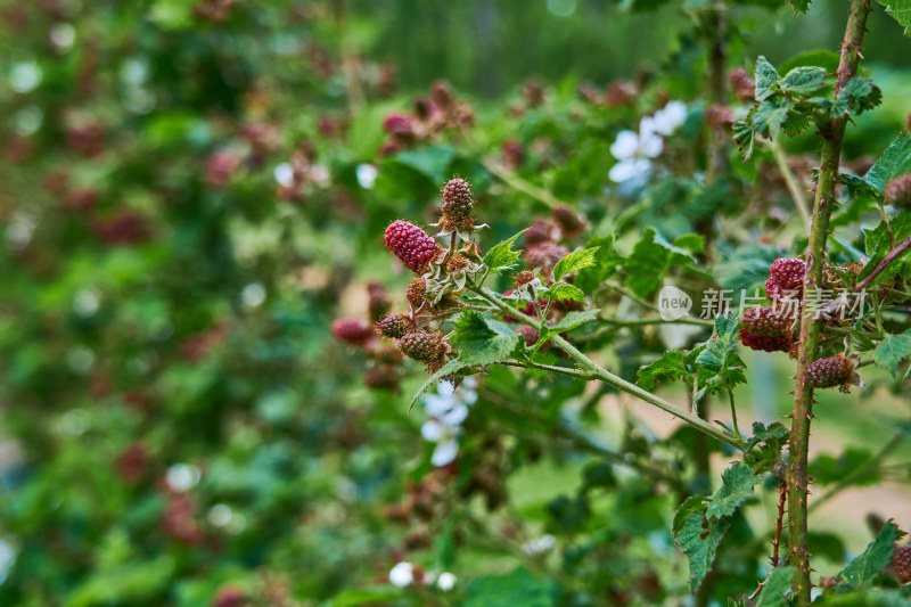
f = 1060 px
<question>The thorny stem seen at <612, 377> width in millimetres?</question>
<answer>Best guess: 5 mm.</answer>
<question>The red raspberry seen at <410, 245> width in millimetres?</question>
<answer>Best guess: 17 mm.</answer>
<question>Quick question, how long is the red raspberry seen at <410, 245> in millimetres?</question>
<answer>I'd guess 24 mm.</answer>
<question>The thorny stem seen at <612, 377>, length end to end in millimetres?</question>
<answer>I'd put the thorny stem seen at <612, 377> at 145 mm.</answer>
<question>How far does the camera sit from the thorny stem seen at <612, 377> in millimetres?</question>
<answer>It's 491 mm away.</answer>
